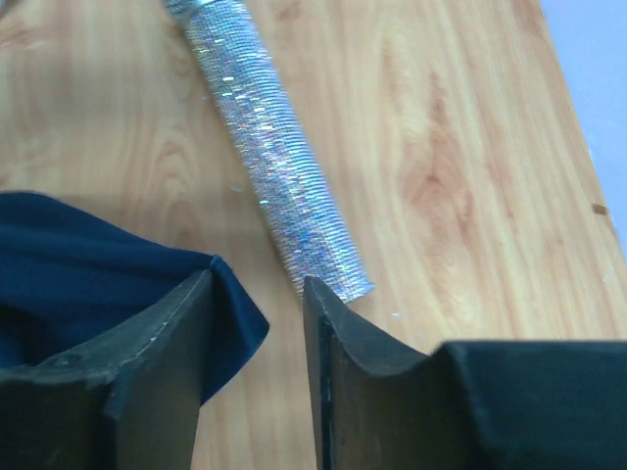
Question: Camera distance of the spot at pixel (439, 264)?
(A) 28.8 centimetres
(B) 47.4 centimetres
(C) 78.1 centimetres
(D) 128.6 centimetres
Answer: A

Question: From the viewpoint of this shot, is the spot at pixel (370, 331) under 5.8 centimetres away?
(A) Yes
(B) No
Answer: B

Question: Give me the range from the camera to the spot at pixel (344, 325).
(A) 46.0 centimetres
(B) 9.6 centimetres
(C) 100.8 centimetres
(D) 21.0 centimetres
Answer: B

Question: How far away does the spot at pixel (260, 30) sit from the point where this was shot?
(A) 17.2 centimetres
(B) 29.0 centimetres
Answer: B

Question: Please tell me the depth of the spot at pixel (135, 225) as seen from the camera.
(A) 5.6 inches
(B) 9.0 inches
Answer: B

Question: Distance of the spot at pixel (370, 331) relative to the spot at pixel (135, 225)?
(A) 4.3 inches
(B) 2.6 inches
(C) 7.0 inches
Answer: C

